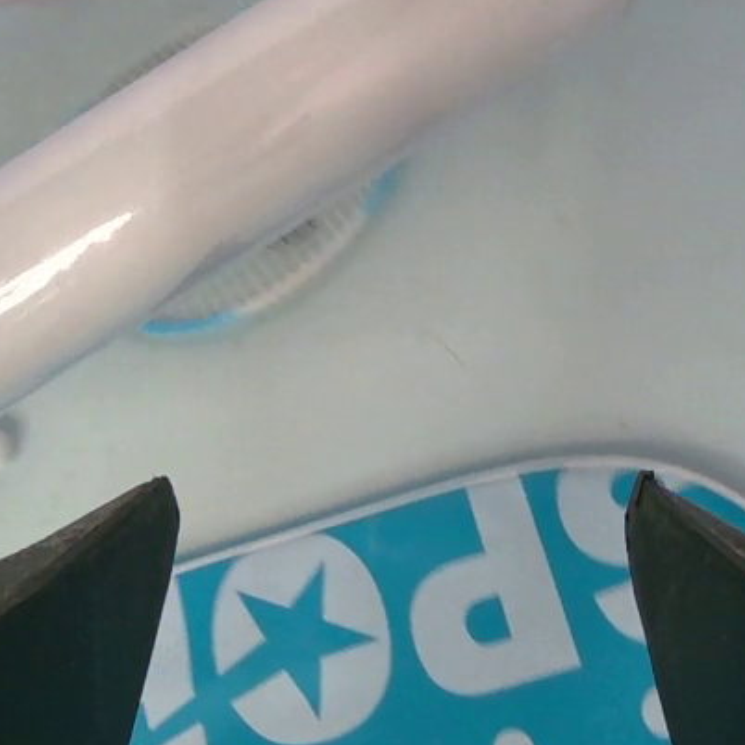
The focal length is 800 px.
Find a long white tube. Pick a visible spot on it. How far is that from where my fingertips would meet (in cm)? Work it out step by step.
Where the fingertips would meet: at (397, 499), depth: about 14.9 cm
Long white tube: at (304, 93), depth: about 24.8 cm
Forward = object depth - fingertip depth = 24.8 - 14.9 = 9.9 cm
Right of the fingertips: about -3.0 cm
Down from the fingertips: about -11.5 cm
Straight-line distance = sqrt(forward^2 + right^2 + down^2) = sqrt(9.9^2 + (-3.0)^2 + (-11.5)^2) = 15.5 cm
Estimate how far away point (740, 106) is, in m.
0.483
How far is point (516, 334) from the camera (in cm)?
45.9
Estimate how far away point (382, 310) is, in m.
0.479
